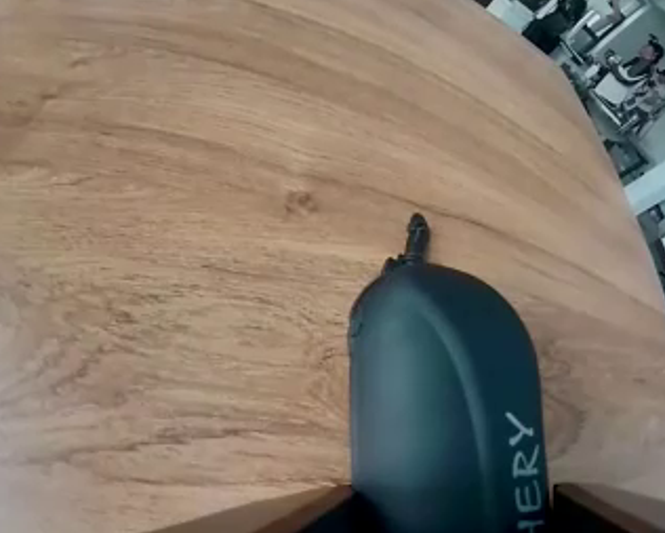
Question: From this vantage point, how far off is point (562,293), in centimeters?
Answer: 19.2 cm

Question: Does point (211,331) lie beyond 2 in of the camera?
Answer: yep

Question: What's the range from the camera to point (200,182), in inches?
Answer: 6.0 in

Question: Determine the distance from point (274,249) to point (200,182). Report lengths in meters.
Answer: 0.048 m

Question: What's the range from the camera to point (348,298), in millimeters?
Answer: 144 mm

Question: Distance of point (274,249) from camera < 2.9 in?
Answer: nope

